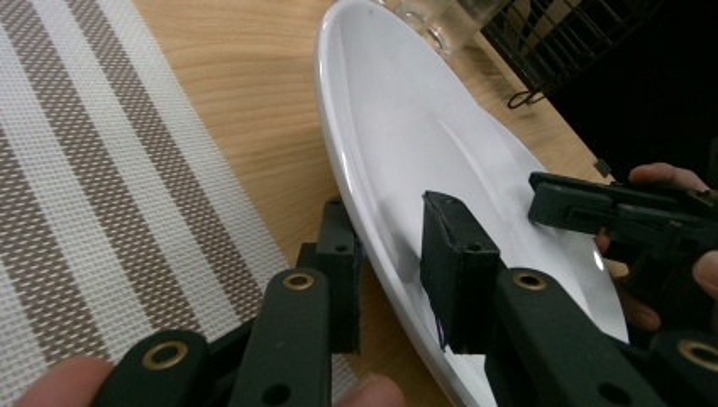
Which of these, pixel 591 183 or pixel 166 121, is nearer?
pixel 166 121

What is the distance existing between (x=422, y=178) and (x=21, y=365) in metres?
0.160

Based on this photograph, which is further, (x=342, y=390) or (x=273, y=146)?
(x=273, y=146)

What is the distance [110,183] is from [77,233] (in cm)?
1.9

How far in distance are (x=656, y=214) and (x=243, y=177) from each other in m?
0.217

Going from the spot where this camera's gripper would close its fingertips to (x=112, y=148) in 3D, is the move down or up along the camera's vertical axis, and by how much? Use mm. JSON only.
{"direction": "up", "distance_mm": 26}

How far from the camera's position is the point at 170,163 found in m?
0.133

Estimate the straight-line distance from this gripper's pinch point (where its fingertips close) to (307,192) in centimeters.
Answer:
6.0

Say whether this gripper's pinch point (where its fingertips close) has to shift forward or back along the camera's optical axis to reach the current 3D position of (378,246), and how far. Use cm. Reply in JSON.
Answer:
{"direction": "back", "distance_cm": 3.0}

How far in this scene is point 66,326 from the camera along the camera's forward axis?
92 millimetres

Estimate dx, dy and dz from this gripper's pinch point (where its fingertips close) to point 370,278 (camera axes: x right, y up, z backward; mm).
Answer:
(-5, -25, -42)

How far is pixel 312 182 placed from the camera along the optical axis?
16.8cm

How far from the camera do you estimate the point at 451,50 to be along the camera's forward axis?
309 millimetres

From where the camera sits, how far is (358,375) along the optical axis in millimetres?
129

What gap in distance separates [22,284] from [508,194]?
0.236 metres

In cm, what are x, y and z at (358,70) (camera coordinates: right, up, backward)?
(0.0, 6.2, -17.3)

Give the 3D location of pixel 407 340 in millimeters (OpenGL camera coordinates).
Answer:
(20, -56, -150)

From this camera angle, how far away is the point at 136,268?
108 millimetres

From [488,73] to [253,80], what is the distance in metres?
0.307

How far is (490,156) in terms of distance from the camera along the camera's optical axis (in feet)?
0.814

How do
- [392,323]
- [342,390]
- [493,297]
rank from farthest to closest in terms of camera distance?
[392,323]
[342,390]
[493,297]

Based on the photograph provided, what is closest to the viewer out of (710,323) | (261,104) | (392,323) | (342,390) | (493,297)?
(493,297)

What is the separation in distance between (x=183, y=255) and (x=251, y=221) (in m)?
0.028

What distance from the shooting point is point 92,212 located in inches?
4.32

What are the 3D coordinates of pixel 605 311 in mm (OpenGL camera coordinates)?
(144, -63, -213)

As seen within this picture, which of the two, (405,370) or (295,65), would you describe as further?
(295,65)

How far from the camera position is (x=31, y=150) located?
0.110 meters
